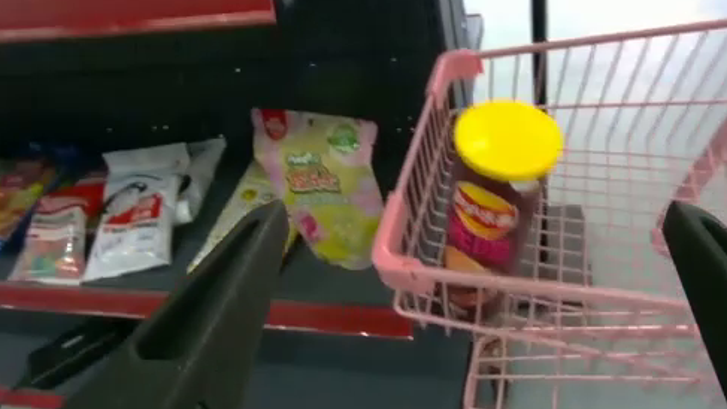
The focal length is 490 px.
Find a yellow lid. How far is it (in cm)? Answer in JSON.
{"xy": [508, 139], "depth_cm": 30.2}
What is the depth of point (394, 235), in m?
0.39
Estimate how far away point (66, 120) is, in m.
0.87
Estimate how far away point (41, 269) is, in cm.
72.9
